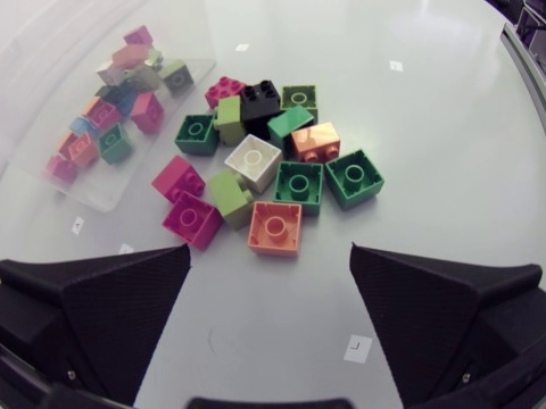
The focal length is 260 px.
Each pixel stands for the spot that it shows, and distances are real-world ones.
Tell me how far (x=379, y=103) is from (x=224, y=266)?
0.662 ft

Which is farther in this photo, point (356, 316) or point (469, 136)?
point (469, 136)

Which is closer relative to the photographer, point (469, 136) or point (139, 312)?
point (139, 312)

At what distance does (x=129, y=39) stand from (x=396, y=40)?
0.315 m

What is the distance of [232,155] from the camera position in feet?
0.632

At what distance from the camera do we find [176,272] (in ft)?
0.296

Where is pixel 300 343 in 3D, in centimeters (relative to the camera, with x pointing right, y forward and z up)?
(1.9, 15.3, -9.3)

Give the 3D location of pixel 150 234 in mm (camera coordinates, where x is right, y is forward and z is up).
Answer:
(-104, 202, -27)

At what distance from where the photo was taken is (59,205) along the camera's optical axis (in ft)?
0.776

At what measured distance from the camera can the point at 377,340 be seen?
5.73 inches

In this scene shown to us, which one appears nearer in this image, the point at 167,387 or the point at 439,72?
the point at 167,387

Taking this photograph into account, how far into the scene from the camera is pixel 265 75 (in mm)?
259

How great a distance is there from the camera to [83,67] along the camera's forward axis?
12.9 centimetres

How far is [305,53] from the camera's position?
0.267 meters

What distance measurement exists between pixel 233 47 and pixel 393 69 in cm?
20.6

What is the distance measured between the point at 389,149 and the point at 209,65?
22.9 centimetres

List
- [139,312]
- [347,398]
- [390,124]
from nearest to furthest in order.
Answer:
[139,312] < [347,398] < [390,124]

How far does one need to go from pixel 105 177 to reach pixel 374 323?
0.755ft

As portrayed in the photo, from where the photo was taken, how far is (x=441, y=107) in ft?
0.688

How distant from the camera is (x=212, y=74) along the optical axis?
0.909 ft

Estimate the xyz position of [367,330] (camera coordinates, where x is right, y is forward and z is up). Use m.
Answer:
(0.063, 0.150, -0.085)

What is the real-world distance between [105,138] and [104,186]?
4.6 centimetres

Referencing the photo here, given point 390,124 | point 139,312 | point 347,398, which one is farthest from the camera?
point 390,124
